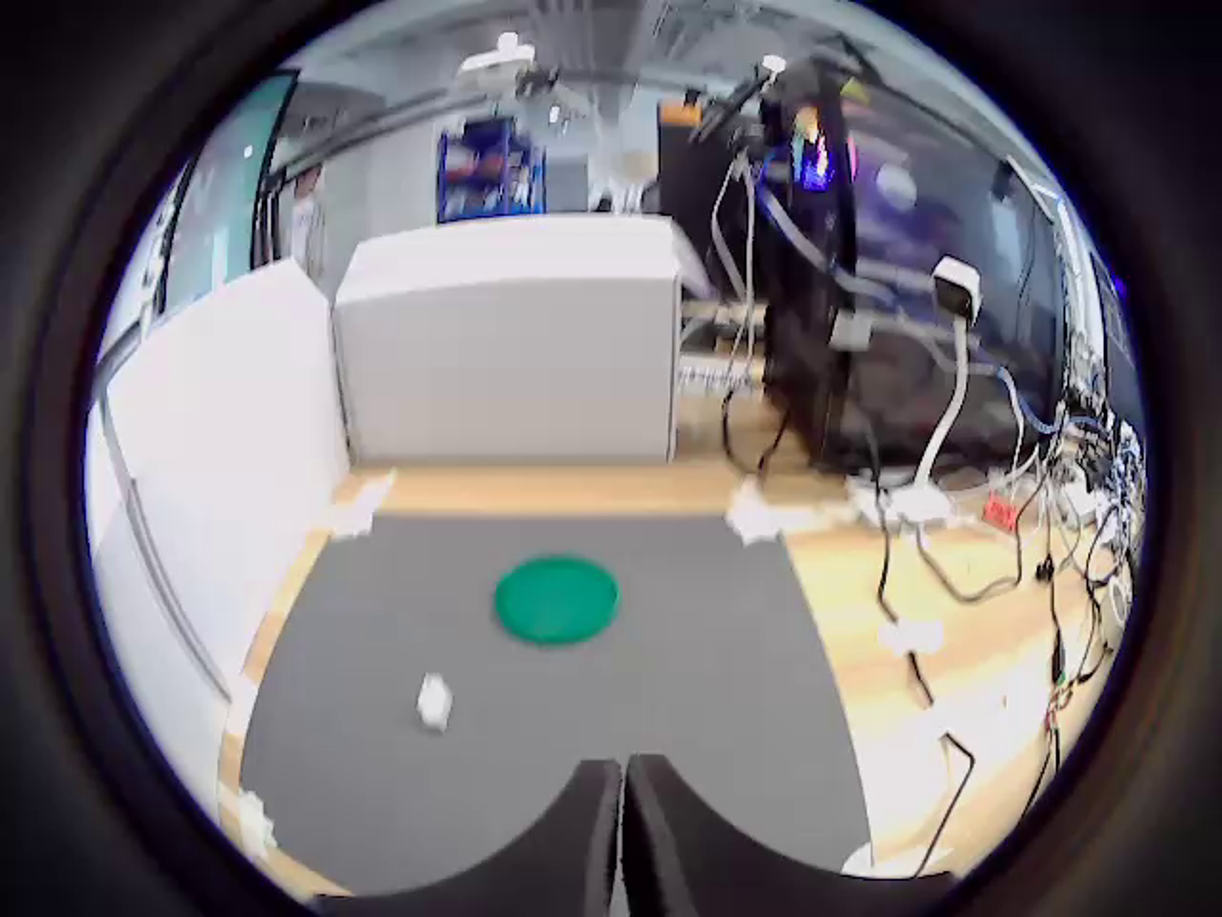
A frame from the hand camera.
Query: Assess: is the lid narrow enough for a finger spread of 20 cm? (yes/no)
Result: yes
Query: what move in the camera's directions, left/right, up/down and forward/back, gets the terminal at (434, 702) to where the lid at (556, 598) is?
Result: right 6.1 cm / up 4.3 cm / forward 10.1 cm
